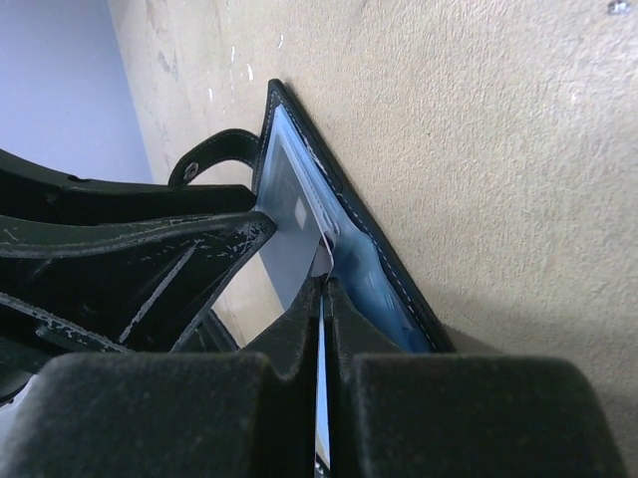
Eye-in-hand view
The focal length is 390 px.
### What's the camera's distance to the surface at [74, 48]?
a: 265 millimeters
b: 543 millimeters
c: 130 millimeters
b: 543 millimeters

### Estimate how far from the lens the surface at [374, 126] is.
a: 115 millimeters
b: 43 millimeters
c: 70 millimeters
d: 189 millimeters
a: 115 millimeters

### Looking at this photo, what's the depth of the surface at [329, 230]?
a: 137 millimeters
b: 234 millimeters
a: 137 millimeters

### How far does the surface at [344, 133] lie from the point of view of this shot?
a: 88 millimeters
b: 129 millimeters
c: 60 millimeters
b: 129 millimeters

